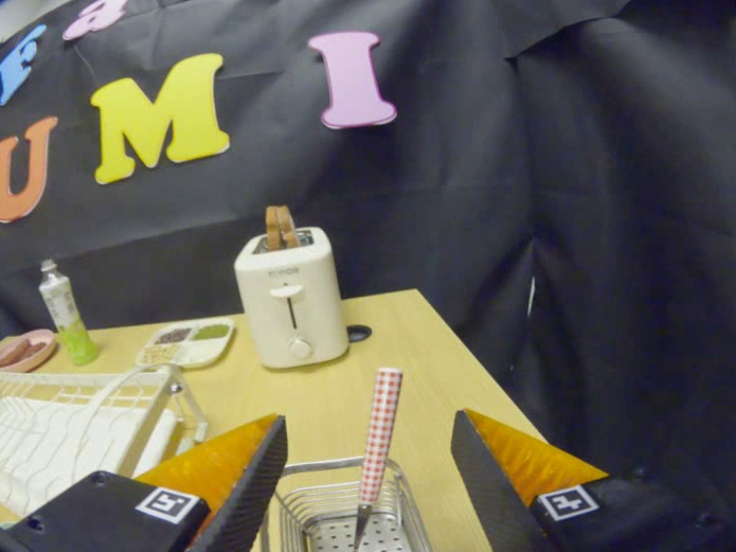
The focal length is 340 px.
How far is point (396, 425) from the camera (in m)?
0.304
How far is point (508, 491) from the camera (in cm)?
7.8
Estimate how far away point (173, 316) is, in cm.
68.3
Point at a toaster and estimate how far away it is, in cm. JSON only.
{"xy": [284, 277], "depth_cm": 38.1}
